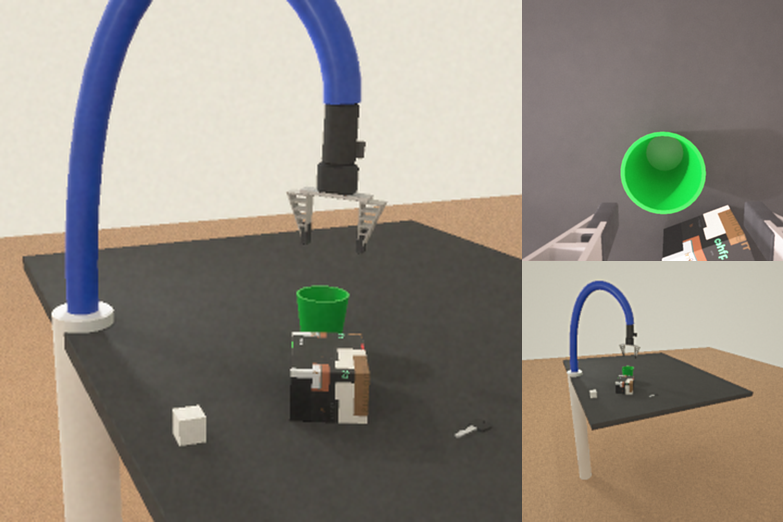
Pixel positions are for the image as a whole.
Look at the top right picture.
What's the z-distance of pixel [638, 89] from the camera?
10.1 in
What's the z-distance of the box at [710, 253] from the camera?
8.2 in
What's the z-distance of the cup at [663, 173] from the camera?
10.0 in
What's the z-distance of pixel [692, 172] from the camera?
8.2 in
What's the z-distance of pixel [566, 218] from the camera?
11.1 in
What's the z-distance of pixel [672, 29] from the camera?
9.6 in
